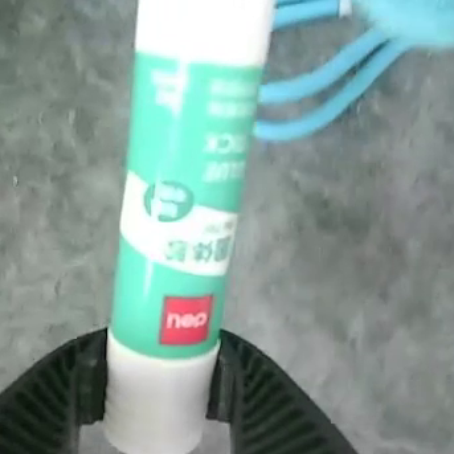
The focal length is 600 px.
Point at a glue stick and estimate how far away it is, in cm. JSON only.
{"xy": [204, 19], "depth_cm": 9.2}
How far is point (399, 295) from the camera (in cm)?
22.1
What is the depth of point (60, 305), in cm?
21.6
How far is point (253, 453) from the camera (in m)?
0.097
